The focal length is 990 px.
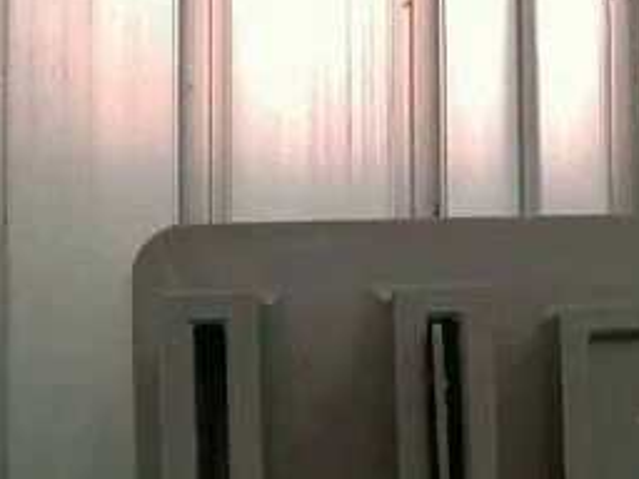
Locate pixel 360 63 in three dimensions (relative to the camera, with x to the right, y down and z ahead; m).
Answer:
(0.008, -0.032, 0.190)

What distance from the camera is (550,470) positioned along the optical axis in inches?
6.59

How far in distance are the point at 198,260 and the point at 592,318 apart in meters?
0.069

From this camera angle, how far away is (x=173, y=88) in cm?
19.0

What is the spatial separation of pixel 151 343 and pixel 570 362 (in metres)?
0.073

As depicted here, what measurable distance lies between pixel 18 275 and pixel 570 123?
106 mm

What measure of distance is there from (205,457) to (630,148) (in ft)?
0.321

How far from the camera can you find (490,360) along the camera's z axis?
156mm

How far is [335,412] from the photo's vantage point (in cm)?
17.2

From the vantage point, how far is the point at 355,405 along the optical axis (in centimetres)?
17.2

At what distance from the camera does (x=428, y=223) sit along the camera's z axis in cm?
17.7

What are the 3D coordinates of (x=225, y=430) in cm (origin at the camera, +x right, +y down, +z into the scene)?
(-1.5, 3.1, 15.9)

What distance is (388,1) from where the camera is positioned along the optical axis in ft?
0.631

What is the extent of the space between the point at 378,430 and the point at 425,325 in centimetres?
2.6

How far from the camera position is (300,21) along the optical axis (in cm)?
19.1

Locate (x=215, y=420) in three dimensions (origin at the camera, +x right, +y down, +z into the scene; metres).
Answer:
(-0.017, 0.029, 0.159)

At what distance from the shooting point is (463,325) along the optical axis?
0.159m
